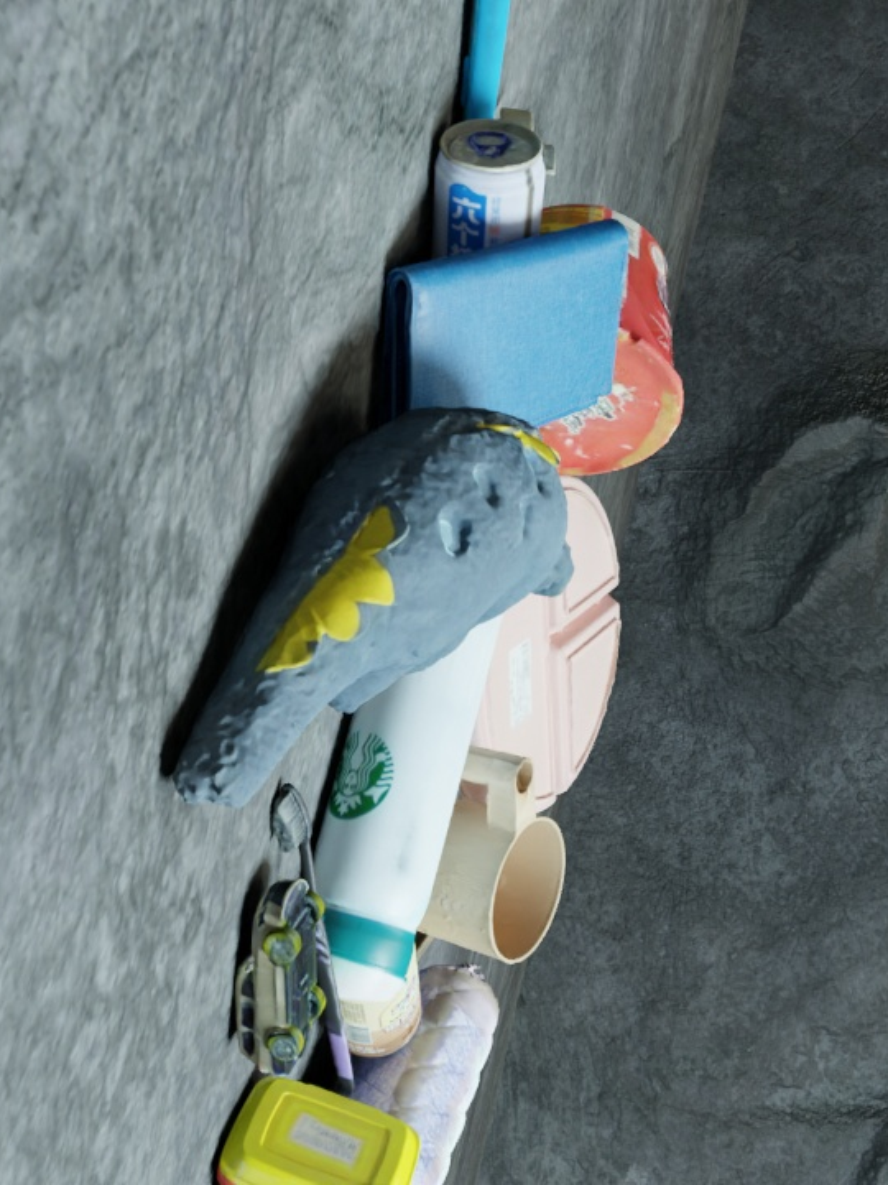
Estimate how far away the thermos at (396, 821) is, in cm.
79.6
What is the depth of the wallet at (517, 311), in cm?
73.2
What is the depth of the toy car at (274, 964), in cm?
69.1
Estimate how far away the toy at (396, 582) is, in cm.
65.9
